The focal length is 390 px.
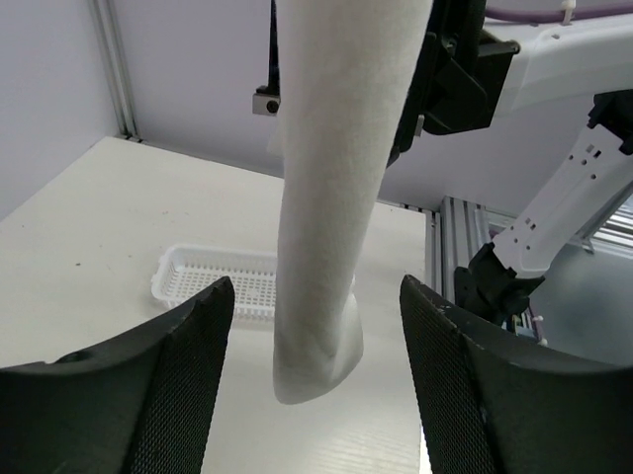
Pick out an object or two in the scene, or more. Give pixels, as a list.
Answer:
- narrow tray (199, 281)

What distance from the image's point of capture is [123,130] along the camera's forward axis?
34.56 inches

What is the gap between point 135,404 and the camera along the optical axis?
0.073 meters

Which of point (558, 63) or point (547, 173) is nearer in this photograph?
point (558, 63)

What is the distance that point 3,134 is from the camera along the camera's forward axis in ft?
1.943

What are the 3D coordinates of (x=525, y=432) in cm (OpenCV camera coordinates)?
(3.3, 3.1, 6.1)

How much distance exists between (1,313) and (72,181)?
0.292m

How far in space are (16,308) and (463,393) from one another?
63.1 centimetres

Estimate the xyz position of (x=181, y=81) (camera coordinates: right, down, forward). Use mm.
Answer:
(-285, -328, 792)

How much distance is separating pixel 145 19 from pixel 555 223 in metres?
0.773

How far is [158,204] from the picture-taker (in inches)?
27.87

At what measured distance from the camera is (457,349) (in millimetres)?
89

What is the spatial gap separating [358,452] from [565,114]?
66.3cm

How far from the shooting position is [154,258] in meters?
0.622

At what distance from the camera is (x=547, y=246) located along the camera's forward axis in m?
0.470

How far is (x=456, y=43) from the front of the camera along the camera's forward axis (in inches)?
9.50

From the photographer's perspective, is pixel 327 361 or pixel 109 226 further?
pixel 109 226

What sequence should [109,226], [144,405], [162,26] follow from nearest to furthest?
[144,405] < [109,226] < [162,26]
